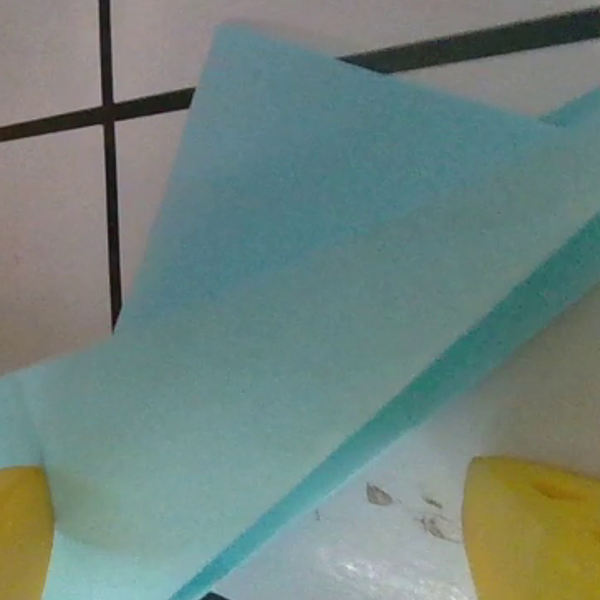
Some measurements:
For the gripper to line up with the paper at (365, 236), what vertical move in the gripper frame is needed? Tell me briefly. 3.0 cm up relative to the gripper axis.
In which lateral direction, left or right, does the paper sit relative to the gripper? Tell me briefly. Right, judging by the image.
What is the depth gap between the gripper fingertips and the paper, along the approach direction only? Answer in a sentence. It's 2.4 cm.
